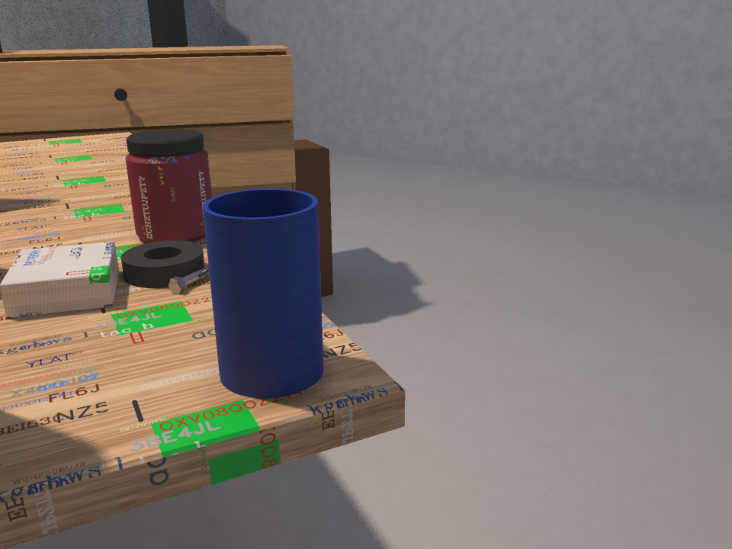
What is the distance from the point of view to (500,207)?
328.8 centimetres

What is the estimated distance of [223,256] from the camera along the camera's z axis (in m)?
0.379

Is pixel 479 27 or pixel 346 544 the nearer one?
pixel 346 544

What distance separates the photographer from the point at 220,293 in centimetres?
39.1

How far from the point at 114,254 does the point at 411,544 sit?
2.859 ft

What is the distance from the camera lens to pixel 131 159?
647 millimetres

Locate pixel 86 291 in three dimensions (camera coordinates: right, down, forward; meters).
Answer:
(-0.216, 0.013, 0.522)

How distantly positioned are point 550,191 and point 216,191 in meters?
2.260

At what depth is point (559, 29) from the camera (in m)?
3.550

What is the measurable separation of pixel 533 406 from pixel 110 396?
138.0cm

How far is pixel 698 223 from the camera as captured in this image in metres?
3.011

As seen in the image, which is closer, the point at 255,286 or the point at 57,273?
the point at 255,286

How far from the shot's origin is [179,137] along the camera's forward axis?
65.1 cm

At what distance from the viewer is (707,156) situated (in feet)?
11.080

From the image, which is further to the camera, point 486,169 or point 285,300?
point 486,169

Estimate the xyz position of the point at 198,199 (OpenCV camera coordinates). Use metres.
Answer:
(-0.165, -0.074, 0.666)

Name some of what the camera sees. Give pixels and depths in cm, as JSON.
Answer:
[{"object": "jar", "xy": [168, 184], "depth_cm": 64.5}]

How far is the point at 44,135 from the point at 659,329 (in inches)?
69.16
